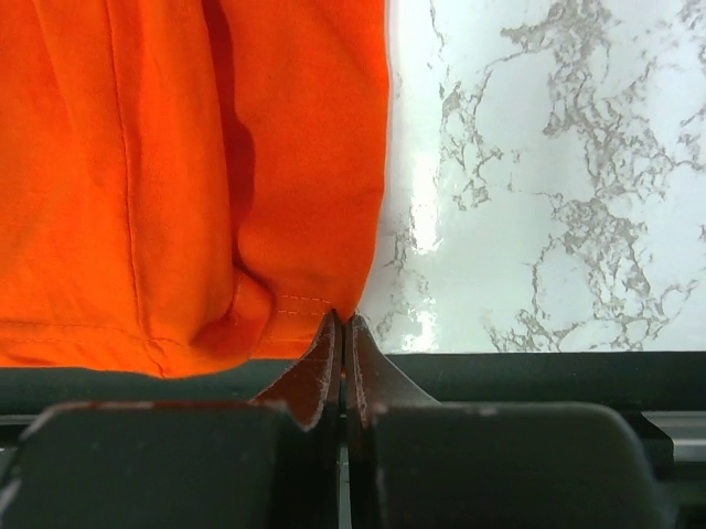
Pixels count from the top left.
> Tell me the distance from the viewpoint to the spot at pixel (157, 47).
12.6cm
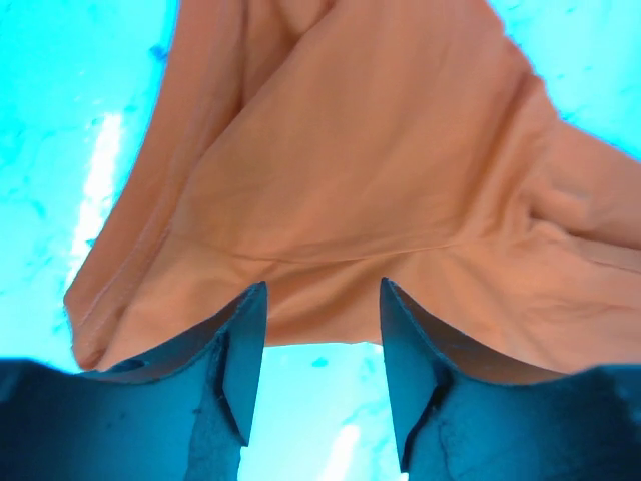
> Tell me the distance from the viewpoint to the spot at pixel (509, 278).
26.7cm
